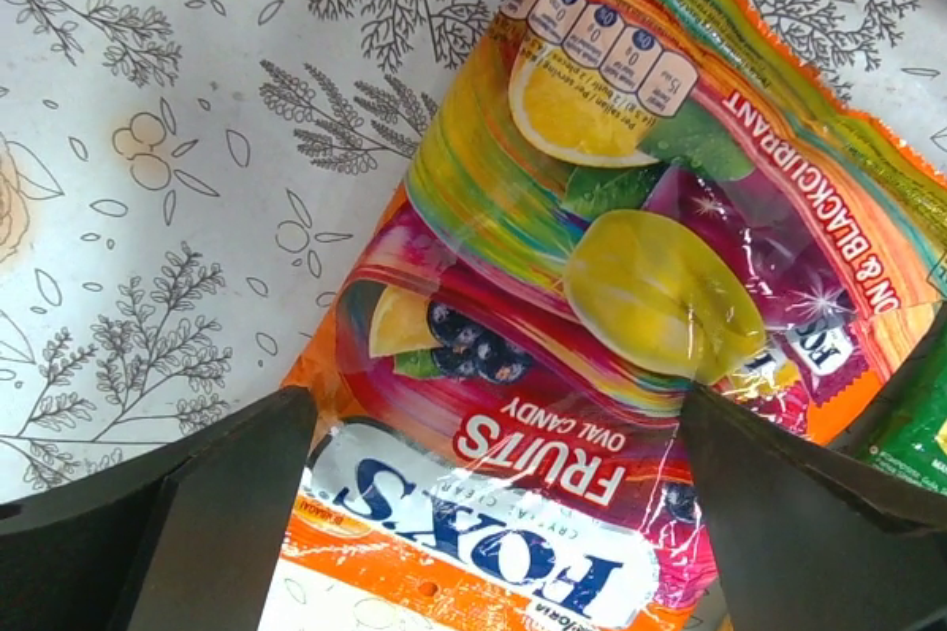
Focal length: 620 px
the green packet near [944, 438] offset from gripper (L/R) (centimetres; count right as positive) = 11
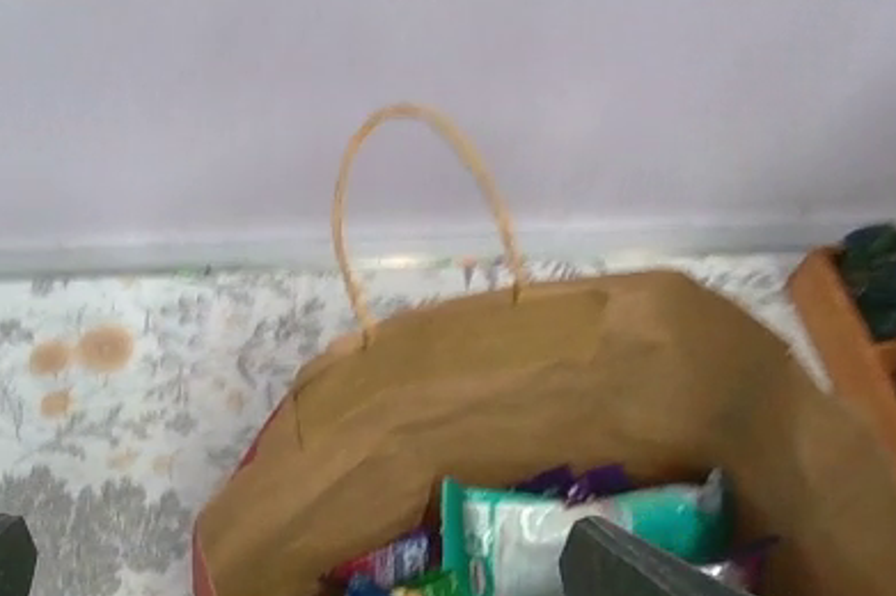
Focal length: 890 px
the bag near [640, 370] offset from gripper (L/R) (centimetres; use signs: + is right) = 16
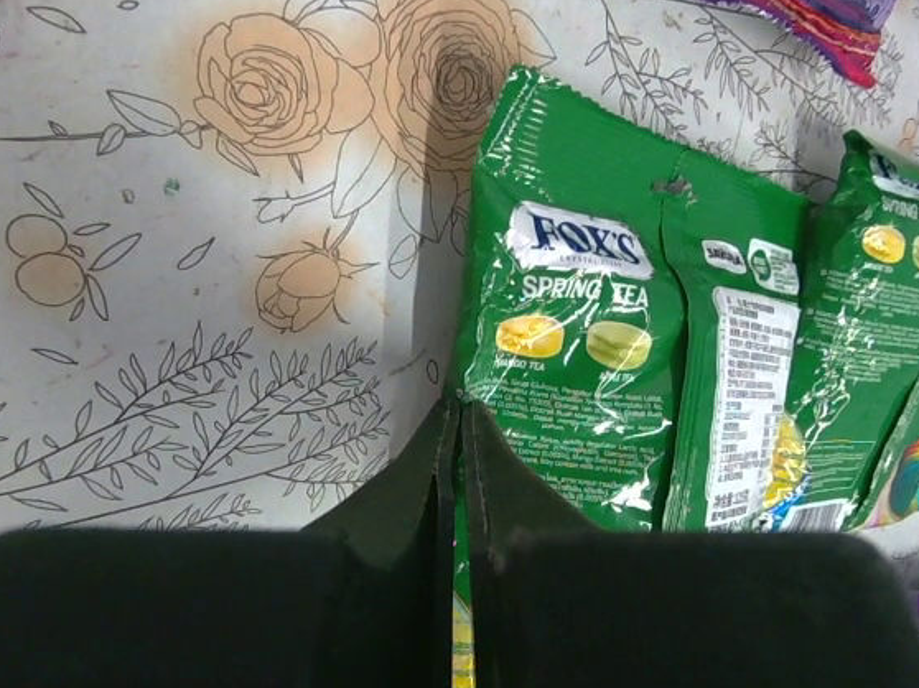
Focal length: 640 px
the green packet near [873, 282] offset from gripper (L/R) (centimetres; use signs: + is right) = 13
